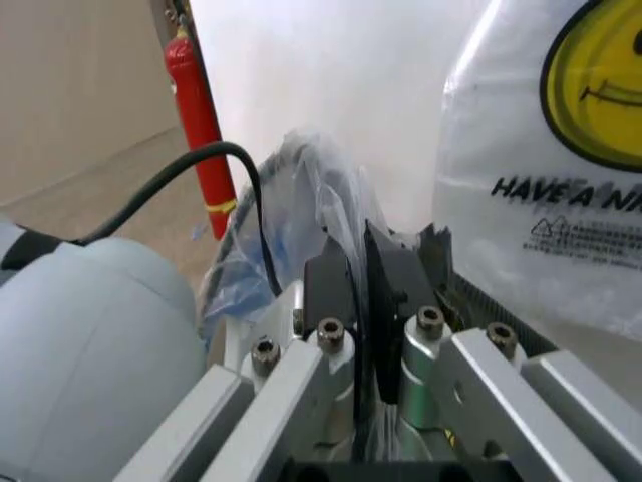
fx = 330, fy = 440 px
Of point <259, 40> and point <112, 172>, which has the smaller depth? point <259, 40>
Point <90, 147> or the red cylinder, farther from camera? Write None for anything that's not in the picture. point <90, 147>
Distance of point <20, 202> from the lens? approximately 1.63 meters
